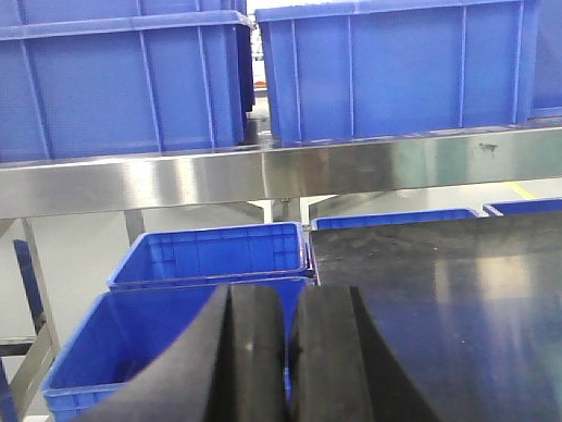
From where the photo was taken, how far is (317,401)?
0.271ft

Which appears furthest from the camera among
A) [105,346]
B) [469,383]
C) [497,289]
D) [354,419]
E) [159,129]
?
[105,346]

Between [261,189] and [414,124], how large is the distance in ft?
0.692

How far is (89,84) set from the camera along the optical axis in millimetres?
633

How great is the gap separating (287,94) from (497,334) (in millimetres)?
372

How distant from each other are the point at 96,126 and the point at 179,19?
0.166m

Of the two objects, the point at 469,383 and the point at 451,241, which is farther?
the point at 451,241

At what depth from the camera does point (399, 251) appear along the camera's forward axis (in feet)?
1.896

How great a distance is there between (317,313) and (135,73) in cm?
58.6

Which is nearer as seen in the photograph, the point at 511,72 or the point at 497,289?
the point at 497,289

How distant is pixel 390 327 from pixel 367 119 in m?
0.315

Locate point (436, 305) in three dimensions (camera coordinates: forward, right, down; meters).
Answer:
(0.466, 0.133, 0.080)

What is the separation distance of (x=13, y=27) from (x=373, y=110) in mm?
426

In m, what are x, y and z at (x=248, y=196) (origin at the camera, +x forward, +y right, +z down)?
(0.643, -0.039, -0.018)

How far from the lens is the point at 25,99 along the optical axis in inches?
24.98

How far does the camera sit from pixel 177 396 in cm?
7.6

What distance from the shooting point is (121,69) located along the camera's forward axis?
0.629 meters

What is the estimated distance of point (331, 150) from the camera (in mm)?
625

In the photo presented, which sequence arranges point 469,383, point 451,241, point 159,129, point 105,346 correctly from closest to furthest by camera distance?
1. point 469,383
2. point 451,241
3. point 159,129
4. point 105,346

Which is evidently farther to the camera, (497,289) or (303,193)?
(303,193)

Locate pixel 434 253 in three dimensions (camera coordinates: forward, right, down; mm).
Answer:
(569, 161, 45)

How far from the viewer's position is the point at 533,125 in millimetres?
652

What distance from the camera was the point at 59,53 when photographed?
0.620m
